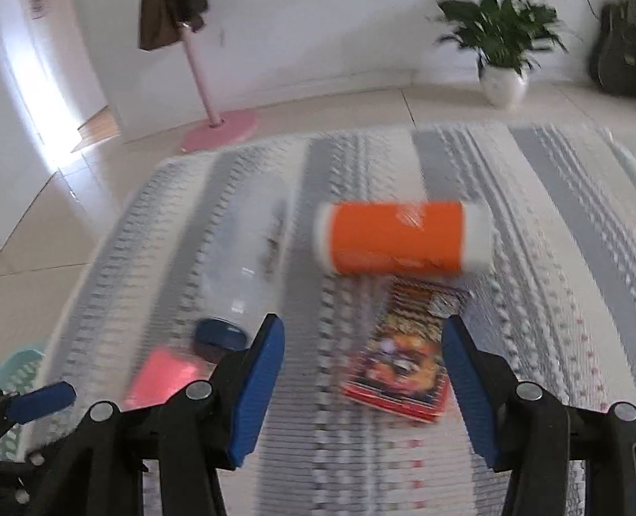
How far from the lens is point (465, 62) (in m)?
1.293

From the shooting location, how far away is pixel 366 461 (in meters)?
0.174

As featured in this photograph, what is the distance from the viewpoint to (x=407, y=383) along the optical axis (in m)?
0.181

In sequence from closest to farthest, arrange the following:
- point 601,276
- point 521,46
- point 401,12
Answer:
point 601,276, point 521,46, point 401,12

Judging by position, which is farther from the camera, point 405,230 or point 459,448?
point 405,230

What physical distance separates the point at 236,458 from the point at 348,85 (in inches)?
63.90

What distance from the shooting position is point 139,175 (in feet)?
4.525

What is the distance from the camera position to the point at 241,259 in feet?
0.787

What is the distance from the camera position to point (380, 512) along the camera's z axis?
15.2 centimetres

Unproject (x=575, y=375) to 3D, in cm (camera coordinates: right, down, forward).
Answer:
(16.1, 7.9, 16.9)

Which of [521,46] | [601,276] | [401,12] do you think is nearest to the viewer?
[601,276]

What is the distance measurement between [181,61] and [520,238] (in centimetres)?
166.4

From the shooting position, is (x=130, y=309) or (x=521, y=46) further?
(x=521, y=46)

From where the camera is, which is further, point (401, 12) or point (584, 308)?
point (401, 12)

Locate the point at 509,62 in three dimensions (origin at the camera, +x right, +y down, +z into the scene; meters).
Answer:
(0.685, -0.723, 0.994)

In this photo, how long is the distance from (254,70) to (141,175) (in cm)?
69.0

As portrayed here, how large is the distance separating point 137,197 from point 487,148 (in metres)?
0.437

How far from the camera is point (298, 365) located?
0.226 m

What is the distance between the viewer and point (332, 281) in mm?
267

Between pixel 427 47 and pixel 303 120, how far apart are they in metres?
0.647

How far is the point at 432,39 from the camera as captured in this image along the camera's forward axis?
4.062ft

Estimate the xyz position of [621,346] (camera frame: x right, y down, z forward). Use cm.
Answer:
(20.6, 6.7, 16.7)

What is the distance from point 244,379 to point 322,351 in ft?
0.489
